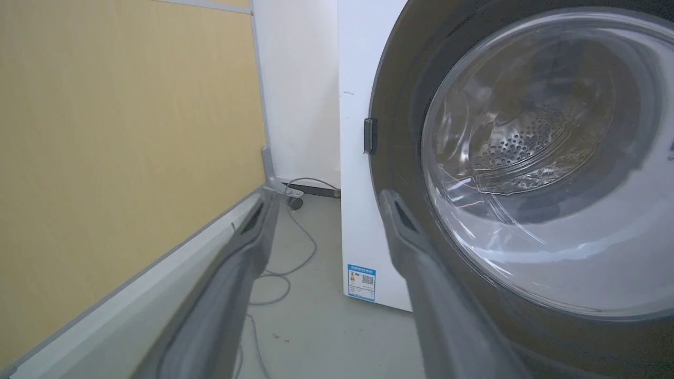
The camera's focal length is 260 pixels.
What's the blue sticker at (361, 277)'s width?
Approx. 6.7 centimetres

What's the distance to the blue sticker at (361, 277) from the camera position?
Approx. 62.6 centimetres

